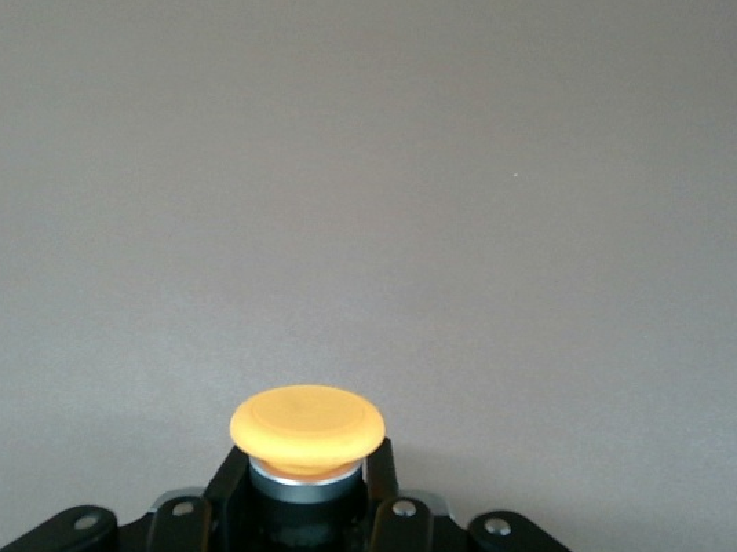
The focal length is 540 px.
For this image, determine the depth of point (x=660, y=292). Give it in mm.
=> roughly 288mm
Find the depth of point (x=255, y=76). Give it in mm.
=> roughly 339mm
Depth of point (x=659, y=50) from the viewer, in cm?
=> roughly 33.7cm
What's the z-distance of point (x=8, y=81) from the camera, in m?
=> roughly 0.344m
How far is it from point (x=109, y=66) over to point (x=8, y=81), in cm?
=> roughly 6.9cm
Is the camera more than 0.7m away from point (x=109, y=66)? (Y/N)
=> N
